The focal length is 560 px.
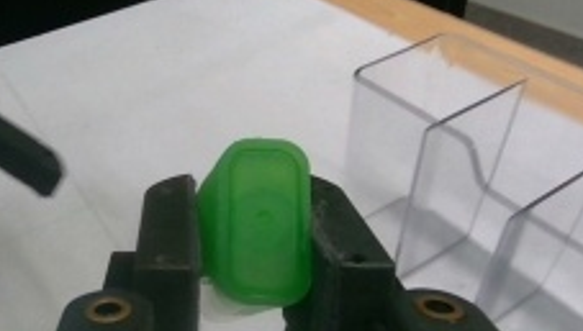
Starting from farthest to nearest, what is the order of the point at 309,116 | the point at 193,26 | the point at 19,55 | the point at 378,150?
the point at 193,26
the point at 19,55
the point at 309,116
the point at 378,150

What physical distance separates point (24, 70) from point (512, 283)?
407 mm

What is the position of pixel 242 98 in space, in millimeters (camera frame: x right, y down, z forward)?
(-39, -51, 431)

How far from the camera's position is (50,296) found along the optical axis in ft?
0.91

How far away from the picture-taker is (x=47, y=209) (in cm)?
32.8

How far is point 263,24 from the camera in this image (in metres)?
0.53

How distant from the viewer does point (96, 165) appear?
0.36 metres

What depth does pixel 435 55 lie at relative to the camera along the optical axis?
0.920 ft

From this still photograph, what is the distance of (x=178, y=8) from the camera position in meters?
0.55

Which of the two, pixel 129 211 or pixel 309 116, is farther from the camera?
pixel 309 116

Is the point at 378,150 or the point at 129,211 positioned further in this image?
the point at 129,211

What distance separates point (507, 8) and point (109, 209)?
201.7cm

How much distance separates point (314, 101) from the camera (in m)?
0.43

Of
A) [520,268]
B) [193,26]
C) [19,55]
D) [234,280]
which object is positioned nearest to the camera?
[234,280]

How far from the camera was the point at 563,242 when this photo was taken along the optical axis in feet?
0.66

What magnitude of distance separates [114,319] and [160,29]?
19.05 inches

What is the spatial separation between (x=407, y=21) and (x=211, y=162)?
29.5 cm

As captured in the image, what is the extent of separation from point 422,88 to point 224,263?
21.6cm

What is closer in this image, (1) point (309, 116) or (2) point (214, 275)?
(2) point (214, 275)

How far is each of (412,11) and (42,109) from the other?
377 mm

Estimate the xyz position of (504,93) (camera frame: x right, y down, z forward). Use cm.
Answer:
(8.7, -3.0, 25.5)

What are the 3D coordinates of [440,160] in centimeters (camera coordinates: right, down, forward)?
(5.6, -0.2, 23.0)

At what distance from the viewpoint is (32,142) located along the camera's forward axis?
9.24 inches
